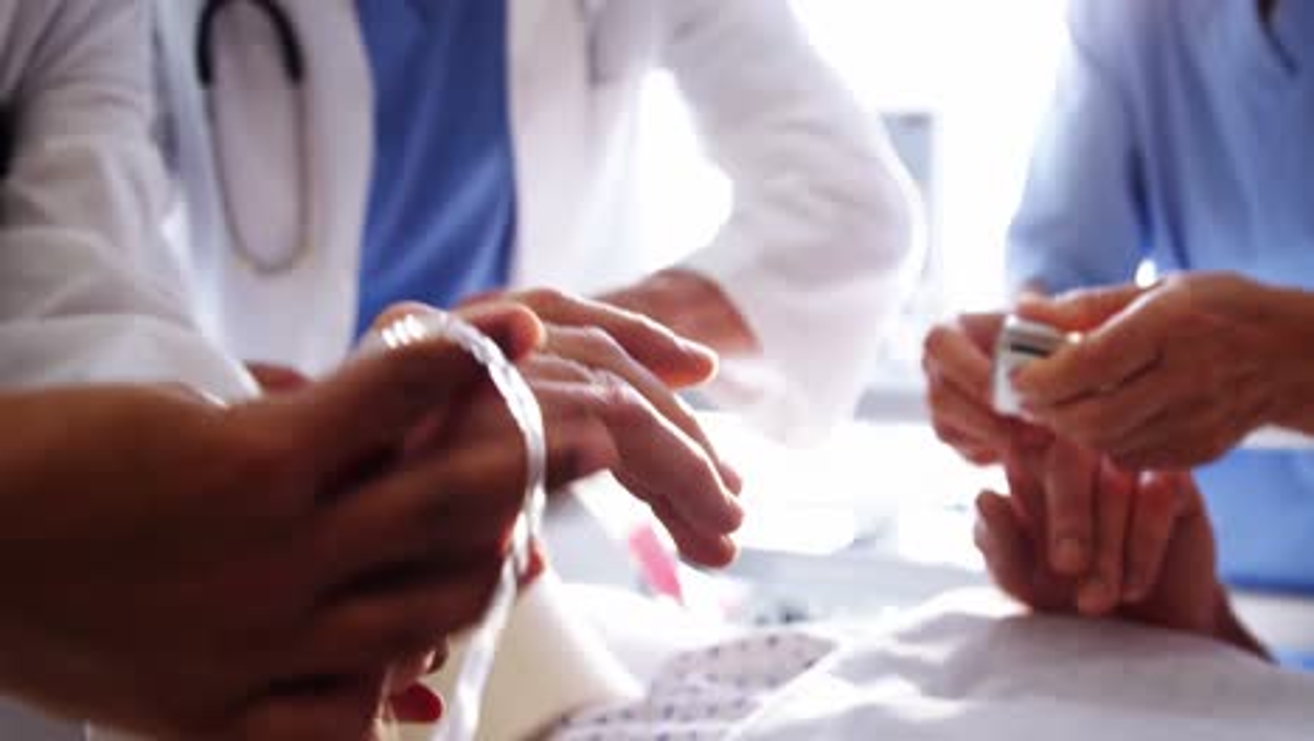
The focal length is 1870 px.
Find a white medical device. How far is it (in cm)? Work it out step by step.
Pixel: (1020, 355)
Edge pixels: (992, 402), (1043, 324)
Span in pixels = sqrt((1043 - 992)^2 + (402 - 324)^2) = 93 px
Physical span: about 4.5 cm
Distance from the camera = focal length * physical span / span in pixels = 1870 * 4.5 / 93 = 90.5 cm
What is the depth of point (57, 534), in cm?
50.8
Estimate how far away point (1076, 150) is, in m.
1.181
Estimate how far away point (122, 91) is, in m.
0.895
